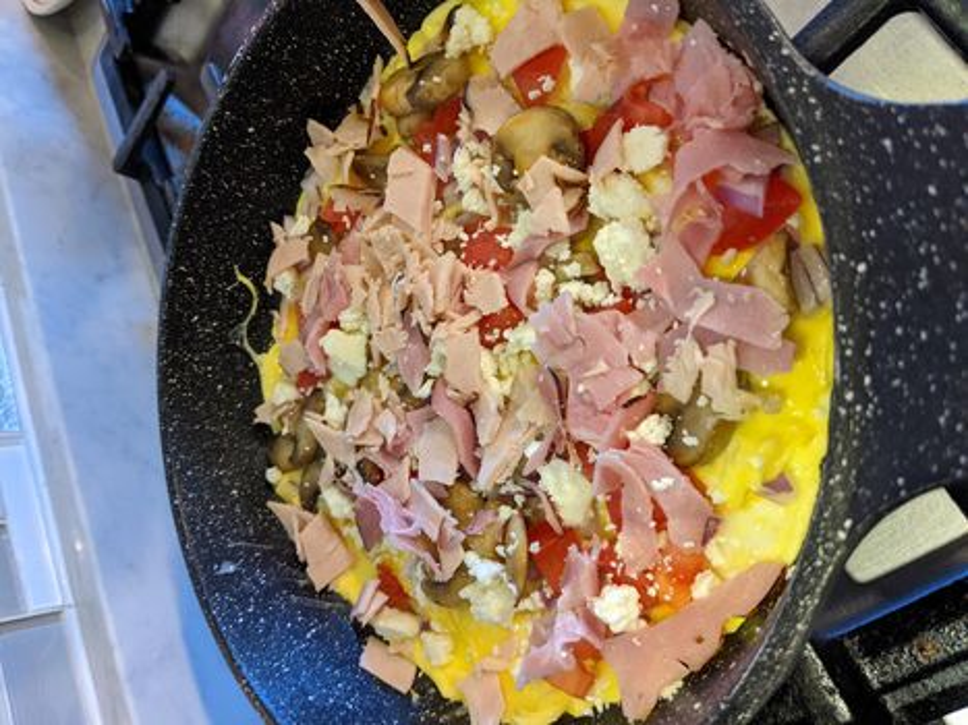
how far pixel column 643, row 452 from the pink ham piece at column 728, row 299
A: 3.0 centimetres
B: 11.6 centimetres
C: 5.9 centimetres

C

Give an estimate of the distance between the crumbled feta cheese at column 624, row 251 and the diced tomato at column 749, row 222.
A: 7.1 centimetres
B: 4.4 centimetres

B

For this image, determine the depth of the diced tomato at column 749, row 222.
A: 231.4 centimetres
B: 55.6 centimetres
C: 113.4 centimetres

B

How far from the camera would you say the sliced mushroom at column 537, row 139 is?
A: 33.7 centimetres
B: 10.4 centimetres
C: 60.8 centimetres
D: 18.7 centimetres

C

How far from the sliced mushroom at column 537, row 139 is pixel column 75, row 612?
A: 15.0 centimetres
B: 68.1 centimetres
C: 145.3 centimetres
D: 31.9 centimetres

D

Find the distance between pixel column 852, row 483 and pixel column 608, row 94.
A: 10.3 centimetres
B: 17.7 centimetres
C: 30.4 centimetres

B

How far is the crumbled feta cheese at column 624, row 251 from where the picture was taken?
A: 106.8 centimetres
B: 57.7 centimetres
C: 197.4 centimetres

B

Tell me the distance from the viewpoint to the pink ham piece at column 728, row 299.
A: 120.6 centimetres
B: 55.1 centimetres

B

